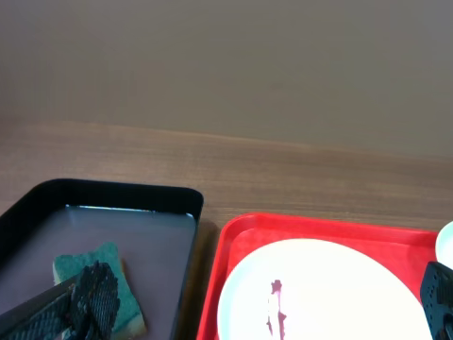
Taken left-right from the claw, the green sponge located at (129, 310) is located 0.108 m left.
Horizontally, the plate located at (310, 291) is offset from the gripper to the right.
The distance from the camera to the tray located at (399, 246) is 0.380 m.
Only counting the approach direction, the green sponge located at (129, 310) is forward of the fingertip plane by 0.094 m.
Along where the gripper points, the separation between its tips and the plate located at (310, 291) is 0.148 m.
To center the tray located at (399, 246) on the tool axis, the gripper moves 0.163 m right and 0.180 m down.
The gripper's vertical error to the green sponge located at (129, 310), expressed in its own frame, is 0.130 m down.
